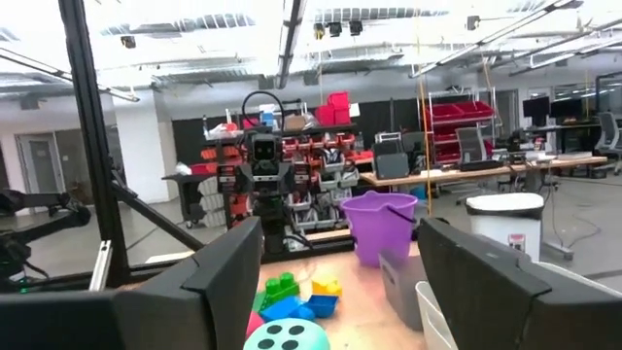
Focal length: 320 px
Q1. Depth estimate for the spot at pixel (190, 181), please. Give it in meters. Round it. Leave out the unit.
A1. 3.45

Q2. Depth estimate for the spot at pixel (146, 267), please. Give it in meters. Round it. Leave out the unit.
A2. 0.75

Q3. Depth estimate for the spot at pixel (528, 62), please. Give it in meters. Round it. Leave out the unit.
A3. 4.90

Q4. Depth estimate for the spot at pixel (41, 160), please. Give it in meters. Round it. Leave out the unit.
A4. 4.52

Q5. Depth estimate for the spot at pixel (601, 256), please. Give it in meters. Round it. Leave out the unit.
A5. 2.41

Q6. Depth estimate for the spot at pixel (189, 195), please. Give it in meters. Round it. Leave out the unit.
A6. 3.48

